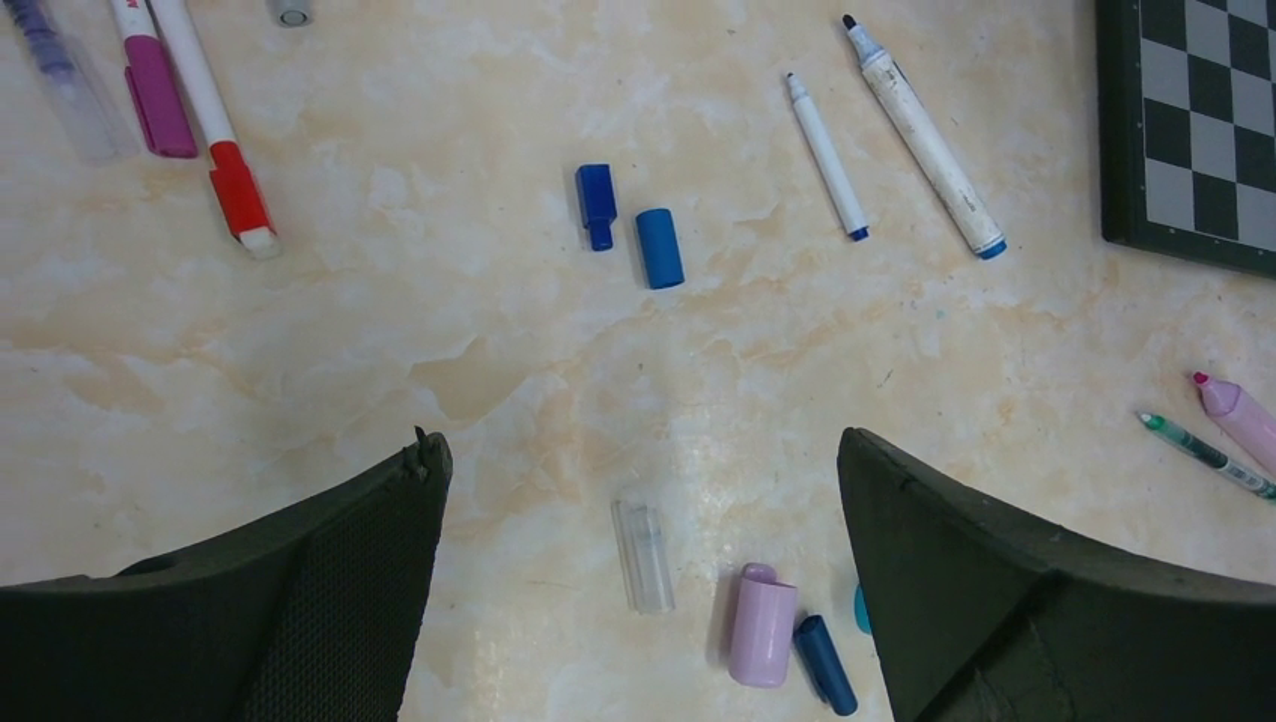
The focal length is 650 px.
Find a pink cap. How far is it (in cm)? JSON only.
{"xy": [768, 597], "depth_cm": 25.4}
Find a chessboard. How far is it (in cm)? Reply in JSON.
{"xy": [1184, 48], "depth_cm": 36.8}
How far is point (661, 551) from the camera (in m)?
0.26
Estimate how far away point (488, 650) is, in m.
0.24
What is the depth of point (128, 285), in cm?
21.7
